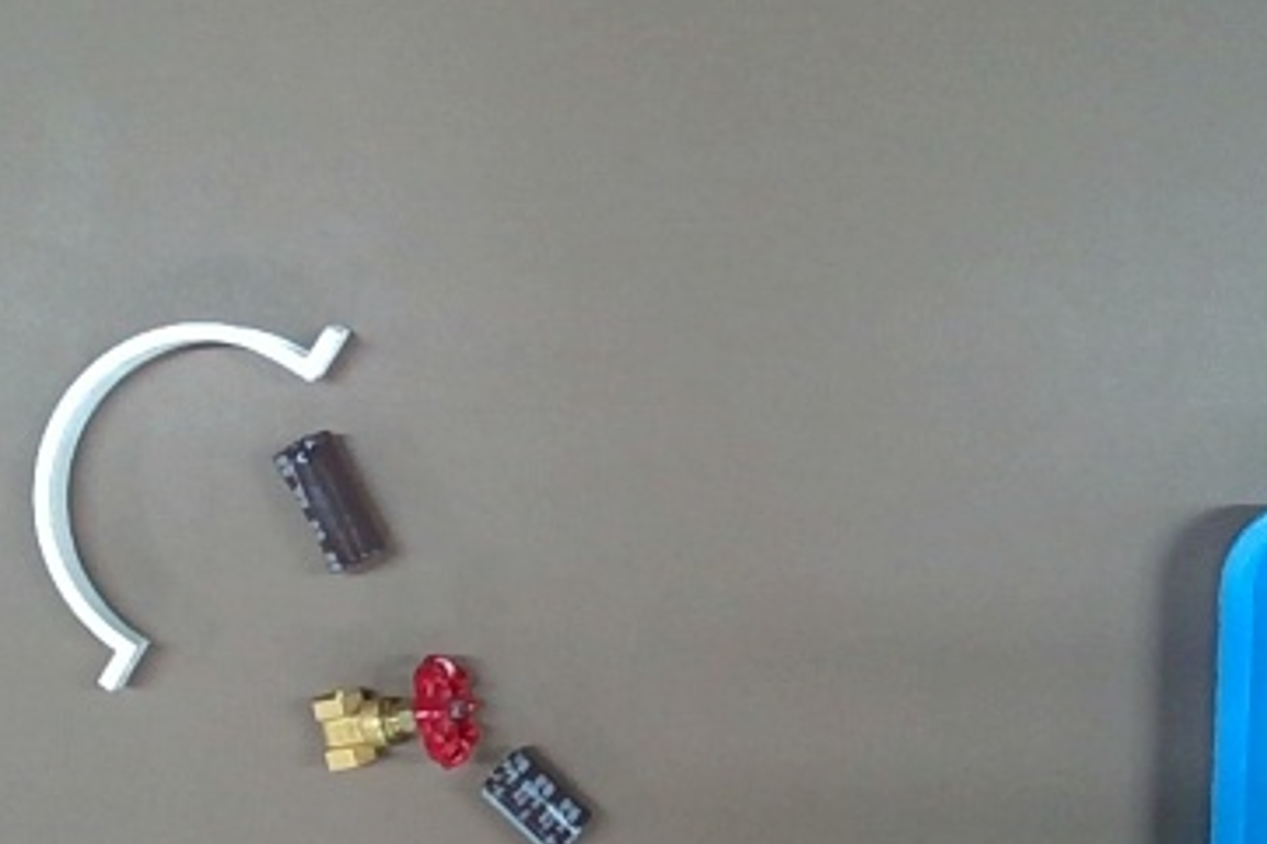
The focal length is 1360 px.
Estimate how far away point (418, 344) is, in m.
0.633
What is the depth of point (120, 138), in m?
0.626
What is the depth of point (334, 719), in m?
0.631
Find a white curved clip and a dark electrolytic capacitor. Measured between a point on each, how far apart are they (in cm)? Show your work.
White curved clip: pixel (57, 450), depth ≈ 62.5 cm
Dark electrolytic capacitor: pixel (313, 467), depth ≈ 62.0 cm
Gap in the image plane ≈ 11.9 cm
Depth gap = 62.5 − 62.0 = 0.5 cm
Straight-line distance = √(gap in the image plane² + depth gap²) = √(11.9² + 0.5²) = 11.9 cm
